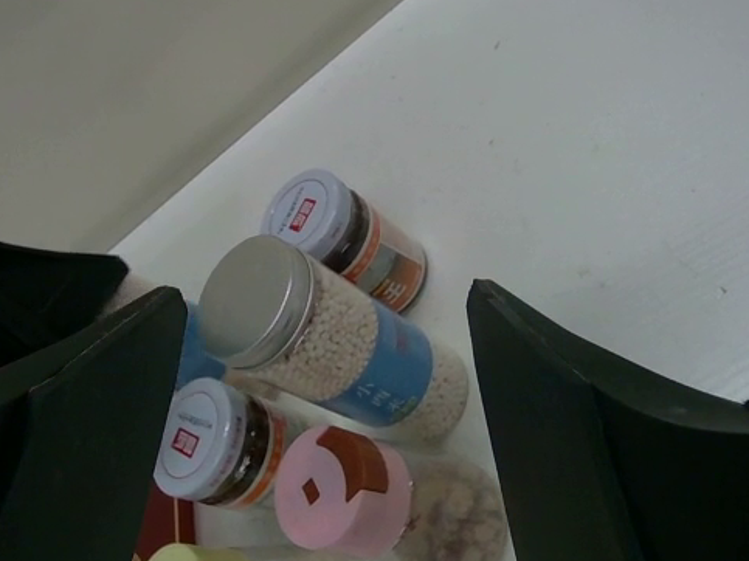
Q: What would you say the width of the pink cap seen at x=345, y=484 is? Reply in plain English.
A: Best guess: 5.5 cm.
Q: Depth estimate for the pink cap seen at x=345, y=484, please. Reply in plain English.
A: 23.3 cm.
